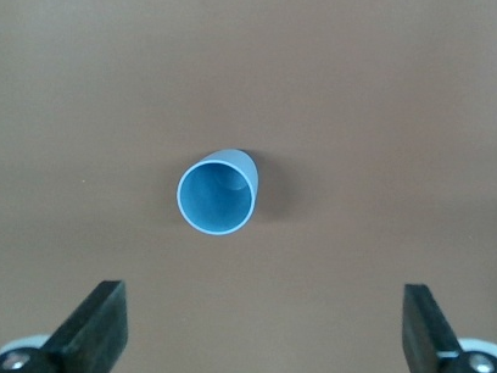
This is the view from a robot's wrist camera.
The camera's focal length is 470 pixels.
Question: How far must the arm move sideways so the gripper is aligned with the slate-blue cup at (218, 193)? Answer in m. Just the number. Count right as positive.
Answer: -0.081

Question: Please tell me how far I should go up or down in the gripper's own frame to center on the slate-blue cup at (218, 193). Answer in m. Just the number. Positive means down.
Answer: 0.066

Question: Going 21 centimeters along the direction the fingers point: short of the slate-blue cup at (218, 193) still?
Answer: Yes.

